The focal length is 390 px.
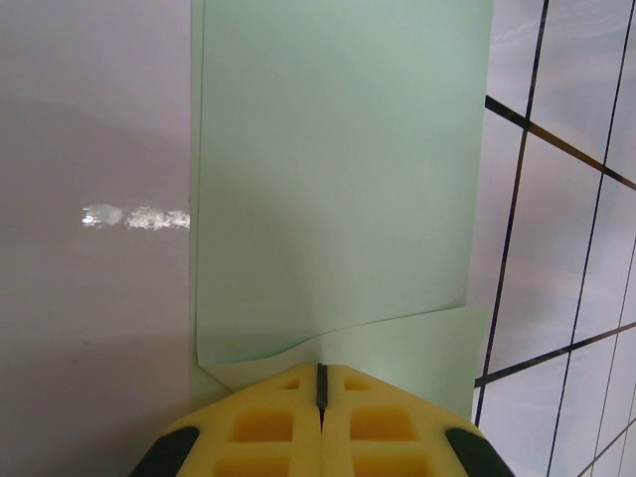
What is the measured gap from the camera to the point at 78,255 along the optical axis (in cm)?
6.0

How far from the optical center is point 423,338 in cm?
12.2

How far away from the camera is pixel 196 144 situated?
0.070 metres

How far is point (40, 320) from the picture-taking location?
0.058 meters

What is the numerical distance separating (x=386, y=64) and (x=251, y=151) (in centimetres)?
4.4

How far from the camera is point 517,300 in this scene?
164mm

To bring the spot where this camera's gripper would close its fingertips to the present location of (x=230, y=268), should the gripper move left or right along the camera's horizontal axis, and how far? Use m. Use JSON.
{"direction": "left", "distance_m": 0.018}

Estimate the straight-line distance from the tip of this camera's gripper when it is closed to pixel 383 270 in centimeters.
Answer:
3.3

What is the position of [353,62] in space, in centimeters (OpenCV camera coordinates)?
(0.8, -4.1, 9.0)

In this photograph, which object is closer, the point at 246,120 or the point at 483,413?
the point at 246,120

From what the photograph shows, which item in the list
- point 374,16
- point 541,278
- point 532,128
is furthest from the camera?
point 541,278

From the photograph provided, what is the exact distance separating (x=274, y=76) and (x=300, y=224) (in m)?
0.031

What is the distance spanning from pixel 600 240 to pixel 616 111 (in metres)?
0.072

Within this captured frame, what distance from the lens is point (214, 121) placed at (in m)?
0.071

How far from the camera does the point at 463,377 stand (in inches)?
5.57

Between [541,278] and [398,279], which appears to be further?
[541,278]

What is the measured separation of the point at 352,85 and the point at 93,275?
6.6 cm

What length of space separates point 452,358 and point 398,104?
3.40 inches

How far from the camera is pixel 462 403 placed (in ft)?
0.472

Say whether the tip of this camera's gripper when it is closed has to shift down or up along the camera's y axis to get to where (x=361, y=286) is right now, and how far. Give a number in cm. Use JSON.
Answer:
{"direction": "up", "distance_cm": 2.2}

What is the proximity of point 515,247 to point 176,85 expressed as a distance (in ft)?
0.458

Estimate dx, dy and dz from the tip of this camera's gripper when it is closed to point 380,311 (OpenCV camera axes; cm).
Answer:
(1.6, -1.5, 1.4)

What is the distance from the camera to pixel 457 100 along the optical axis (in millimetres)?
117

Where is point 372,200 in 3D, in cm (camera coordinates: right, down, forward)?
(1.4, -1.0, 9.9)

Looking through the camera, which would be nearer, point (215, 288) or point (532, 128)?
point (215, 288)

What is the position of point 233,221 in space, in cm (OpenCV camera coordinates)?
(-1.6, -0.4, 7.6)

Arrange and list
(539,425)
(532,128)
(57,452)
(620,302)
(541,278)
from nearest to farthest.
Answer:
1. (57,452)
2. (532,128)
3. (541,278)
4. (539,425)
5. (620,302)
